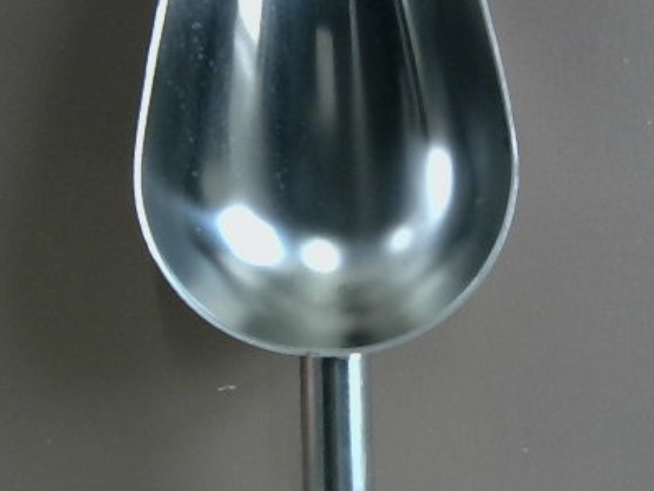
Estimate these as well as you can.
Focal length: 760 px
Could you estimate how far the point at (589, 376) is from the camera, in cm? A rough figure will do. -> About 24cm.
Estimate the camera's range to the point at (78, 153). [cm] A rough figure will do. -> It's about 24cm away.
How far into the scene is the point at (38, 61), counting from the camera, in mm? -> Roughly 237mm from the viewpoint.
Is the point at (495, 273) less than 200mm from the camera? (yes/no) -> No.
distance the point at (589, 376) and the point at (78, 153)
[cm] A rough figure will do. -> Somewhere around 18cm.
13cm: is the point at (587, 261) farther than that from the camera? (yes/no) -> Yes.
